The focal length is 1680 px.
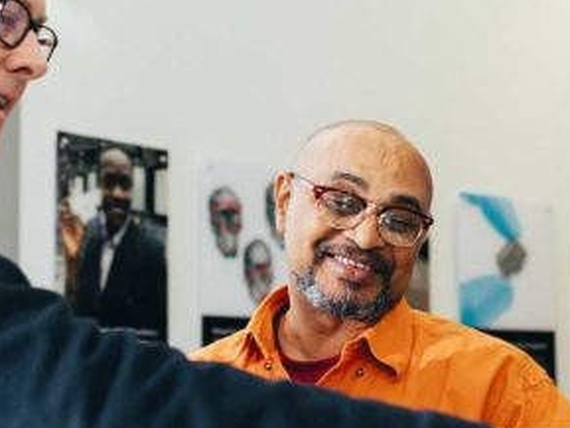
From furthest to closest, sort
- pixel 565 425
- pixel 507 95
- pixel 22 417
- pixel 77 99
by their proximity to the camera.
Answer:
1. pixel 507 95
2. pixel 77 99
3. pixel 565 425
4. pixel 22 417

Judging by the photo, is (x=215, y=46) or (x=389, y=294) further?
(x=215, y=46)

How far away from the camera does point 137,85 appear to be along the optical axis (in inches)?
184

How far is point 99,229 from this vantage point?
449cm

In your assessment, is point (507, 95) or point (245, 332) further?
point (507, 95)

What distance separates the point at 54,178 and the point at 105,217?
192mm

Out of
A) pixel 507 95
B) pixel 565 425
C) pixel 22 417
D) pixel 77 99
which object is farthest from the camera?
pixel 507 95

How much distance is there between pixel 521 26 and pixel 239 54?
58.0 inches

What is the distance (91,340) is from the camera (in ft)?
3.91

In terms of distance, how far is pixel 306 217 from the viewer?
281cm

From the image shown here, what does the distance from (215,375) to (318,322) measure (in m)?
1.61

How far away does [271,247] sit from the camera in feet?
16.4

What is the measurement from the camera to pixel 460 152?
5.70 meters

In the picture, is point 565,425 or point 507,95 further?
point 507,95

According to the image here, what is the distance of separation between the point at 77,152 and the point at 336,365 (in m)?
1.88

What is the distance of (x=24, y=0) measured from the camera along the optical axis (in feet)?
5.14

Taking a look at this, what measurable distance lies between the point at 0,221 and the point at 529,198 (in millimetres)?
2354

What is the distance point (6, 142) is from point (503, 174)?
7.11 feet

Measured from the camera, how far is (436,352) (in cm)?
274

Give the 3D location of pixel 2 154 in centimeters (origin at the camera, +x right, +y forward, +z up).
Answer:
(-72, 426, 15)

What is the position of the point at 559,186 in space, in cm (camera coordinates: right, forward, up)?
(99, 612, 10)

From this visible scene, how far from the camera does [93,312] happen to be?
443 cm

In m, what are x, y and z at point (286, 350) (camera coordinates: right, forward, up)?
(0.00, 2.86, -0.23)
